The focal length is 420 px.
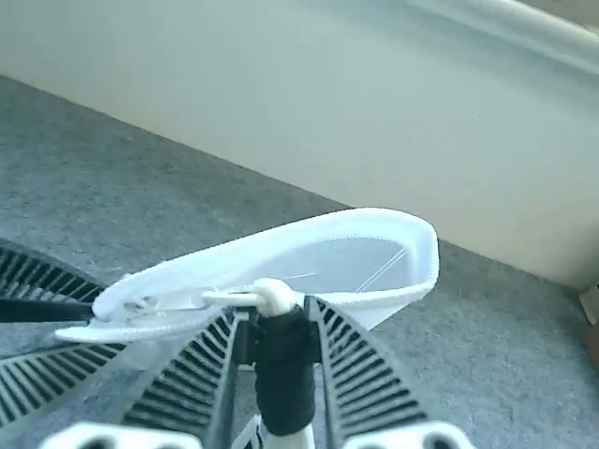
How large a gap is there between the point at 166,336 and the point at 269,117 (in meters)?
0.392

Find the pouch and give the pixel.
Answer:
[337, 253]

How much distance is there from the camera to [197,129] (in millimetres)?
523

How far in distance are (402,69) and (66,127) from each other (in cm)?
38.0

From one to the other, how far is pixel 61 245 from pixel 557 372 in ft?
1.548

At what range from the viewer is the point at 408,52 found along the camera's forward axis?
0.435 meters

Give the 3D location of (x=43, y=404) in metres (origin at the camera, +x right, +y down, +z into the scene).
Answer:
(-0.074, 0.050, 0.117)

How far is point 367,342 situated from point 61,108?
54.0cm

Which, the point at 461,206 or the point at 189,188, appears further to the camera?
the point at 461,206

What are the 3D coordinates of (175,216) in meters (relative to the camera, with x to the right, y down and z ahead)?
(-0.135, -0.009, 0.423)

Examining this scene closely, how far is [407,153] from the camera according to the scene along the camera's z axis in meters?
0.496

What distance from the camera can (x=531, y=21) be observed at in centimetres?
38.9

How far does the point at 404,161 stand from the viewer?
50.2 centimetres

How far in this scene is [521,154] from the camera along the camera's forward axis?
1.549 ft

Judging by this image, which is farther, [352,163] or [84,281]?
[352,163]

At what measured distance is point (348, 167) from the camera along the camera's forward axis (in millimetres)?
518

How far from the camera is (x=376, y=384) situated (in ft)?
0.288

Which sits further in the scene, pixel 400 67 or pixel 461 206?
pixel 461 206

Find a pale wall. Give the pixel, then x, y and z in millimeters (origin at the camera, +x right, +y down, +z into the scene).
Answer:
[281, 93], at (-33, -150, 481)
